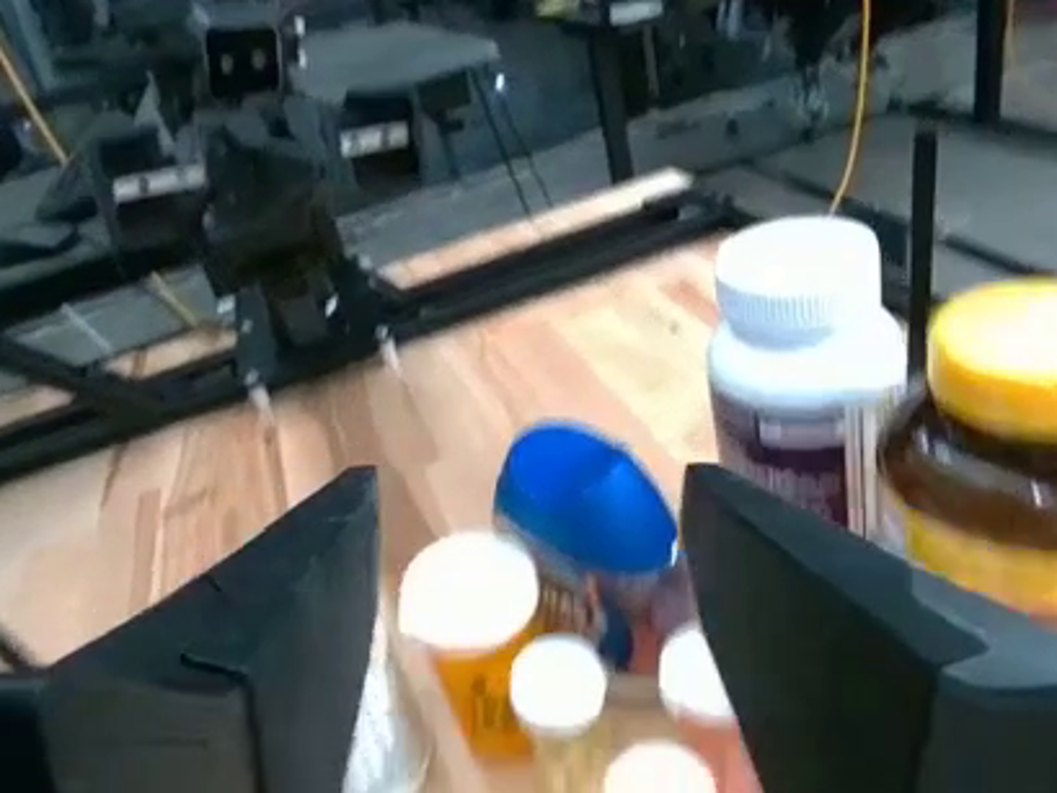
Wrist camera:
Of the white cap seen at (556, 685) and the yellow cap seen at (1045, 344), the narrower object in reality is the white cap.
In the frame, the white cap seen at (556, 685) relative to the yellow cap seen at (1045, 344) is on the left.
Carrying the white bottle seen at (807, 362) to the yellow cap seen at (1045, 344) means a horizontal move to the right in the frame.
In this shot, the vertical image direction of the white bottle with respect to the white cap seen at (556, 685) is up.
Looking at the image, the white cap seen at (556, 685) is positioned relative to the yellow cap seen at (1045, 344) in this vertical direction: down.
